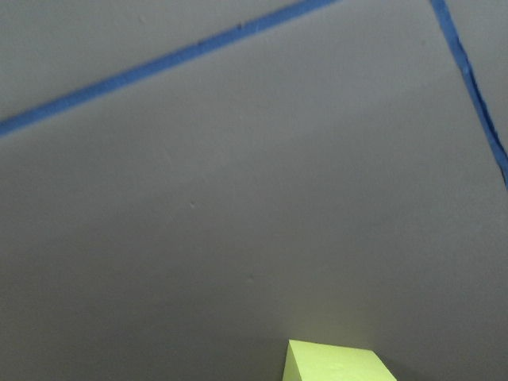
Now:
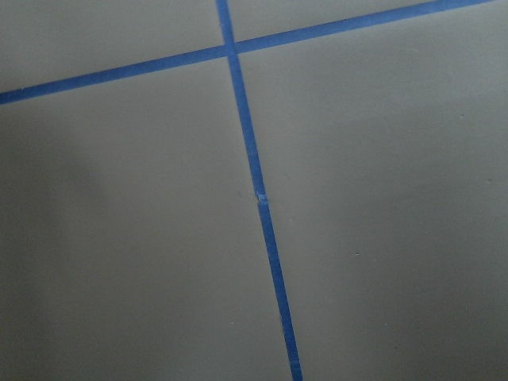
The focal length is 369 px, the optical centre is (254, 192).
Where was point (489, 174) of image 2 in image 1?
[247, 273]
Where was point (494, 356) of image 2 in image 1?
out of view
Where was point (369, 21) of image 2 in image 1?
[39, 118]
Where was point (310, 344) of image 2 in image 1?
out of view
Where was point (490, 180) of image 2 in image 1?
[250, 281]
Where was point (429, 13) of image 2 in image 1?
[112, 93]
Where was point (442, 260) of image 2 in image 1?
out of view
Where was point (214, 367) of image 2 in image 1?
out of view
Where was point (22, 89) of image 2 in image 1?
out of view
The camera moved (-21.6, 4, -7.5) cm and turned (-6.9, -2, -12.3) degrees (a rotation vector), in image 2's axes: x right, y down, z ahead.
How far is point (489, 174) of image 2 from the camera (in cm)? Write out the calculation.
Same point in image 1: (247, 273)
Lens distortion: small
With the camera's turn undone = (247, 273) rotated by (6.9, 2, 12.3) degrees = (248, 226)
Shift in x = 248 - 489 = -241 px
Pixels from centre = 248 - 254 = -6 px
Depth = (focal length * move right - pixels from centre * move ahead) / shift = (369 * (-21.6) - (-6) * (-7.5)) / (-241) = (-7970.4 - 45) / (-241) = -8015.4 / (-241) = 33.3 cm
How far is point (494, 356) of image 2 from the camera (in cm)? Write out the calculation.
Same point in image 1: out of view, so can't triangulate
Depth by eye ~ 35.6 cm
